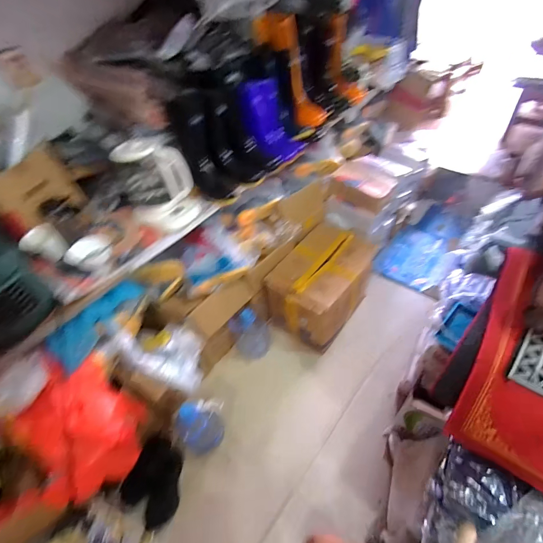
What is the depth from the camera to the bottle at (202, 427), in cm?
122.6
